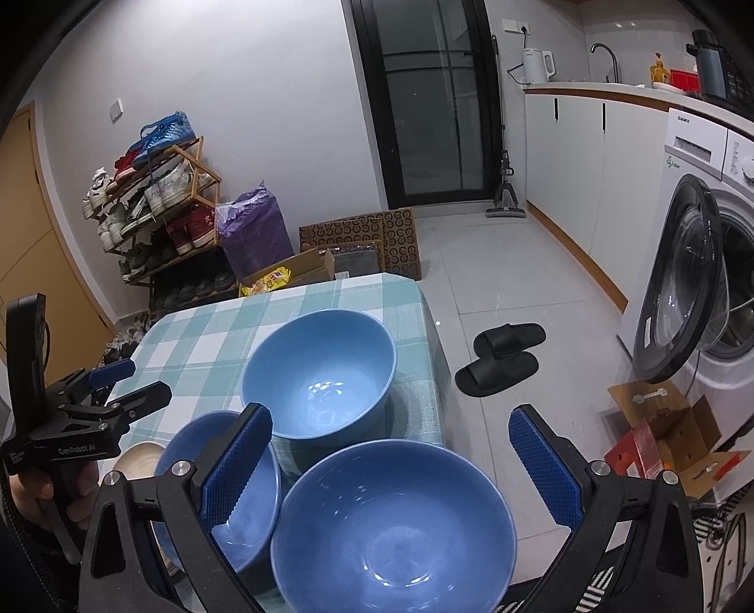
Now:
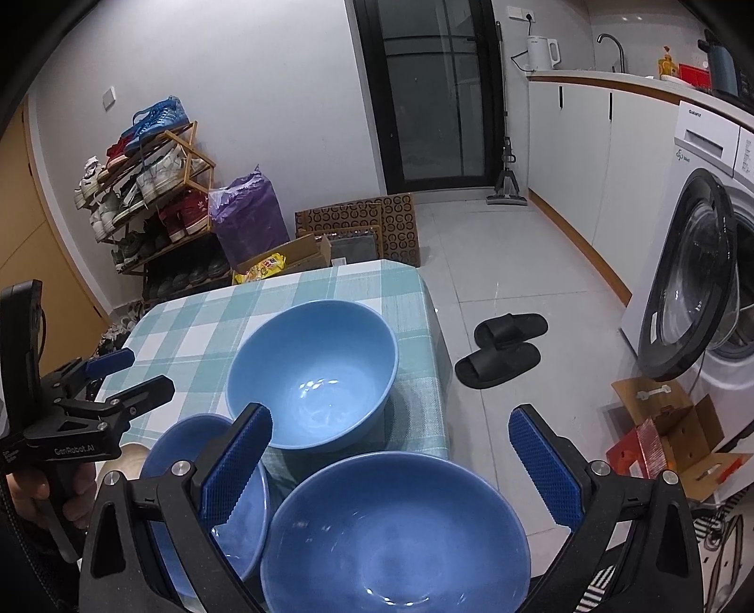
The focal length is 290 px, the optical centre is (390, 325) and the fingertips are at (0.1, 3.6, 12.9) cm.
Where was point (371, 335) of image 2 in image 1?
[372, 342]
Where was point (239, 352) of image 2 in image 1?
[250, 359]
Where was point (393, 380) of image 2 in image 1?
[392, 380]
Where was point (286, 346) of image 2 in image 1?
[293, 353]
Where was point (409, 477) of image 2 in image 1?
[407, 464]
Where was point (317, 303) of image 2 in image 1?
[322, 312]
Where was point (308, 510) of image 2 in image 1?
[314, 496]
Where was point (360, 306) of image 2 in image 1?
[361, 315]
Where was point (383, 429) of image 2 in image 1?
[384, 427]
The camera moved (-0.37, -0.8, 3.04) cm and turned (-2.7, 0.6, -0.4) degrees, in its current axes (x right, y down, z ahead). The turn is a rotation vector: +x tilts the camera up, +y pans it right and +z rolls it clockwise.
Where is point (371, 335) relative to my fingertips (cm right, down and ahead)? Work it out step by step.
Same point in image 1: (372, 342)
Lens distortion: small
With the camera's turn undone = (372, 342) rotated by (2.7, -0.6, 0.4) degrees = (369, 328)
Disparity in y = 328 - 335 = -7 px, too small to triangulate
Depth by eye ≈ 29.4 cm
Right of the camera = (x - centre x) × depth / focal length = (371 - 390) × 29.4 / 290 = -1.9 cm
Down from the camera = (y - centre y) × depth / focal length = (335 - 325) × 29.4 / 290 = 1.0 cm
From the fingertips = (right, down, depth) - fingertips = (-1.9, 1.0, 29.4) - (0.1, 3.6, 12.9) = (-2.0, -2.6, 16.5) cm
Is that point where the fingertips would close? no
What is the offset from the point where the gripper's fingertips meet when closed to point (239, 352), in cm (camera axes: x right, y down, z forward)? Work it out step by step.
Same point in image 1: (250, 359)
Lens distortion: too large to triangulate
Depth by eye ≈ 27.1 cm
Right of the camera ≈ -15.8 cm
Down from the camera ≈ 2.8 cm
From the fingertips = (right, down, depth) - fingertips = (-15.8, 2.8, 27.1) - (0.1, 3.6, 12.9) = (-15.9, -0.8, 14.2) cm
Is that point where the fingertips would close? no
